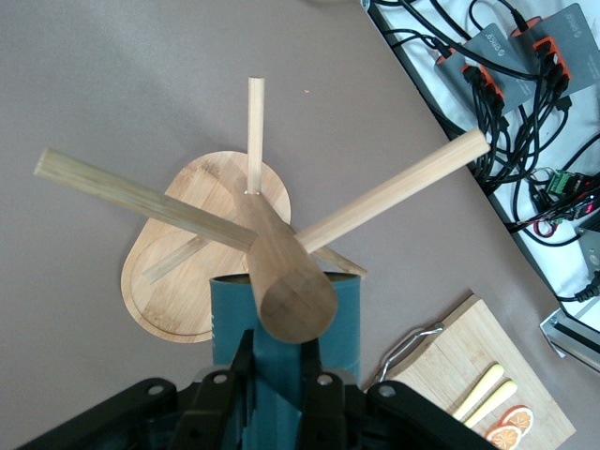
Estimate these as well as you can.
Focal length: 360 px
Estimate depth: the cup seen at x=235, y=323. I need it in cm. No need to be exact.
15 centimeters from the camera.
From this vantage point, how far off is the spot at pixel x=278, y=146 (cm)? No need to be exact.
38 centimeters, roughly.
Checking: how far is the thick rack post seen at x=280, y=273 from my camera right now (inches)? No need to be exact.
It's about 5 inches away.
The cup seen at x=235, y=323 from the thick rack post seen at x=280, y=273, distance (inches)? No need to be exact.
~2 inches
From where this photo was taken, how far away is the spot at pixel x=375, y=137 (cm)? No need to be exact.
Around 40 centimeters.
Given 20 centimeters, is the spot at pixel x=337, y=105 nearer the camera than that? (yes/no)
No.
